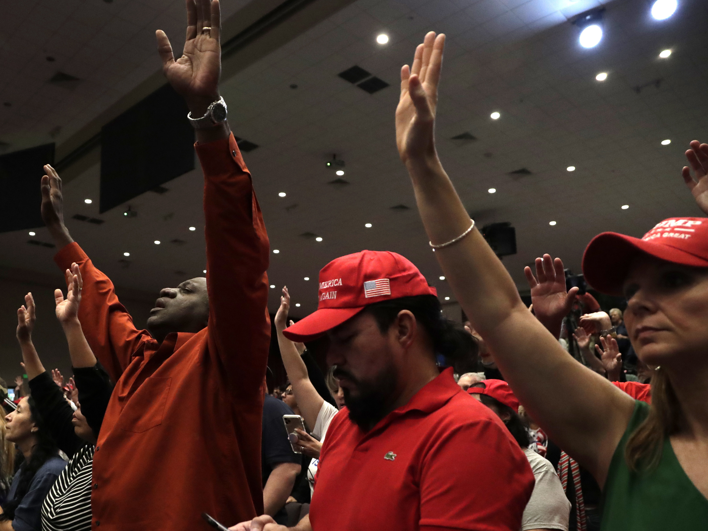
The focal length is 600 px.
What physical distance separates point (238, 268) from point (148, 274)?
16.1 metres

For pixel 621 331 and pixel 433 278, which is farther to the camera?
pixel 433 278

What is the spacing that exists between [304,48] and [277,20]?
0.46 m

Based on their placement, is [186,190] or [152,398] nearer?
[152,398]

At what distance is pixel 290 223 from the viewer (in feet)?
41.7

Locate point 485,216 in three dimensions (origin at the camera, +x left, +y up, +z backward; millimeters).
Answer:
(-2720, 1021, -12344)

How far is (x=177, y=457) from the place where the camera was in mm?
1537

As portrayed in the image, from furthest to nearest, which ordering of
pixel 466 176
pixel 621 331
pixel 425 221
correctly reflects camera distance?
1. pixel 466 176
2. pixel 621 331
3. pixel 425 221

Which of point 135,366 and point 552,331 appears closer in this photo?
point 552,331

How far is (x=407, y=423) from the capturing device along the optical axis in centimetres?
129

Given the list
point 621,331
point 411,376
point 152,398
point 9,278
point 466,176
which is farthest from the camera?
point 9,278

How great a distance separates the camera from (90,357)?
91.8 inches

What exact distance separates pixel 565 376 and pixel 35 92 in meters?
8.70

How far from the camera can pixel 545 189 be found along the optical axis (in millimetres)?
10938

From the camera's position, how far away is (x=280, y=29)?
6773mm

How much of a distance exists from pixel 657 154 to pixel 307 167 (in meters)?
5.70

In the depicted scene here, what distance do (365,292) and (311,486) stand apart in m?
1.98

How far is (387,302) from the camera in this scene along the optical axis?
143cm

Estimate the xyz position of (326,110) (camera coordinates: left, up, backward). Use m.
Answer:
(0.38, 2.18, -8.38)

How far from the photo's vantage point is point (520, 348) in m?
1.06

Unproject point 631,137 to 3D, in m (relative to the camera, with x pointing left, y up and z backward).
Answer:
(-4.21, 1.94, -9.07)

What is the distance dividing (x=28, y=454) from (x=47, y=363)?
1442 cm

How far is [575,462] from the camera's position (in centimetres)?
298
